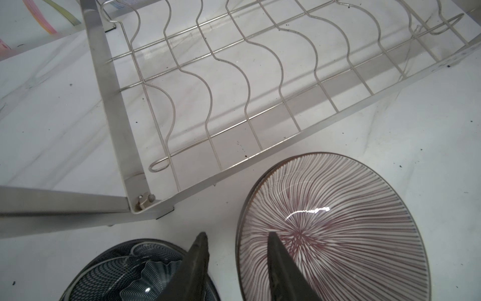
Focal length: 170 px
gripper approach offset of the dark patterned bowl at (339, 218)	2.7 cm.
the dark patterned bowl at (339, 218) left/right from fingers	Right by 7.7 cm.
